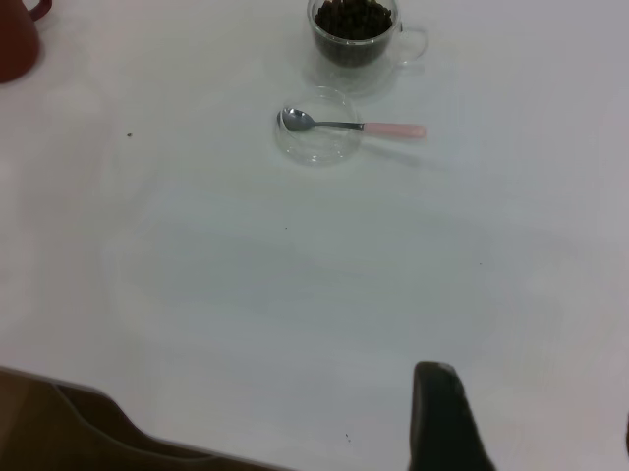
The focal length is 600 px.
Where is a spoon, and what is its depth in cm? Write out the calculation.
Location: (298, 120)
Opposite edges: (277, 117), (424, 137)
Size in pixels = sqrt((424 - 277)**2 + (137 - 117)**2) = 148 px
Real size ~ 14.7 cm
Depth = focal length * real size / size in pixels = 600 * 14.7 / 148 = 59.6 cm
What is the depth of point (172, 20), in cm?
67.2
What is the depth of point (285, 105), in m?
0.613
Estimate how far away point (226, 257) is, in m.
0.526
